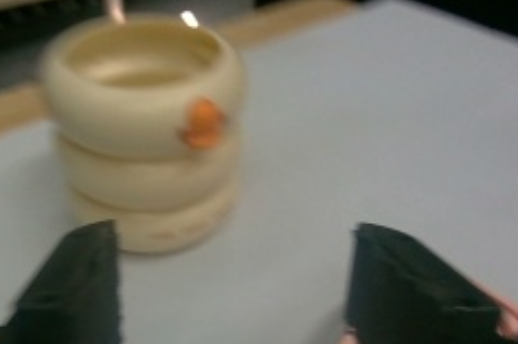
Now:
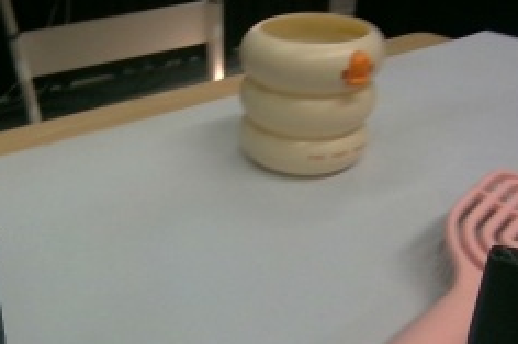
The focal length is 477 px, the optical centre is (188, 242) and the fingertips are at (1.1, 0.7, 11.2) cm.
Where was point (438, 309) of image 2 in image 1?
out of view
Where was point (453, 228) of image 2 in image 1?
out of view
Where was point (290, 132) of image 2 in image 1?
[124, 204]
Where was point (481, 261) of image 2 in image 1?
out of view
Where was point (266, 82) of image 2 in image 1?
[80, 141]
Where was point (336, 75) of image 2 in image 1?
[172, 135]
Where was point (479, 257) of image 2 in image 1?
out of view
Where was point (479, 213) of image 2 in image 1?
out of view
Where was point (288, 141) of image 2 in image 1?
[123, 213]
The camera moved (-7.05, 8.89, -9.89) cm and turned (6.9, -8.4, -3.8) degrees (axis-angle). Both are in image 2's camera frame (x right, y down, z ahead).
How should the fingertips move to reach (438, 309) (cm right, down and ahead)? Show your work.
Match in image 1: out of view, so can't triangulate
Depth ~ 22.0 cm
Right of the camera = (x - centre x) * depth / focal length = (438 - 188) * 22.0 / 477 = 11.5 cm
Down from the camera = (y - centre y) * depth / focal length = (309 - 242) * 22.0 / 477 = 3.1 cm
Offset = (right, down, depth) - fingertips = (11.5, 3.1, 22.0) - (1.1, 0.7, 11.2) = (10.4, 2.4, 10.8) cm
Between the fingers? no
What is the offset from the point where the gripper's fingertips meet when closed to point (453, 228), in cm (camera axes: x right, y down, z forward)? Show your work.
Match in image 1: out of view, so can't triangulate
Depth ~ 26.2 cm
Right of the camera = (x - centre x) * depth / focal length = (453 - 188) * 26.2 / 477 = 14.6 cm
Down from the camera = (y - centre y) * depth / focal length = (228 - 242) * 26.2 / 477 = -0.8 cm
Offset = (right, down, depth) - fingertips = (14.6, -0.8, 26.2) - (1.1, 0.7, 11.2) = (13.5, -1.5, 15.0) cm
Between the fingers? no
